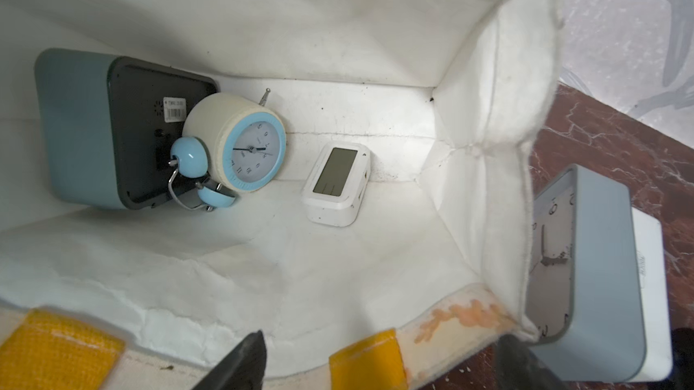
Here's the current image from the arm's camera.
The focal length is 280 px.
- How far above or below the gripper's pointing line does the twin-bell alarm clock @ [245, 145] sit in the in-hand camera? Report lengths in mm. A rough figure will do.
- Looks like 8 mm up.
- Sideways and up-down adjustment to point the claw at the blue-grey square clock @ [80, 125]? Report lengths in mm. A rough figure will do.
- Move 184 mm left and 45 mm up.
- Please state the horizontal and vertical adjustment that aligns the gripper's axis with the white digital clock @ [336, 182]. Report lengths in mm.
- Move 42 mm left and 28 mm down.
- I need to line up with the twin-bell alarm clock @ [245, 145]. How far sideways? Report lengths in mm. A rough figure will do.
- From here, 124 mm left.
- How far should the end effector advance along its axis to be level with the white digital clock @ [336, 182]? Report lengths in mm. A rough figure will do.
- 182 mm ahead.
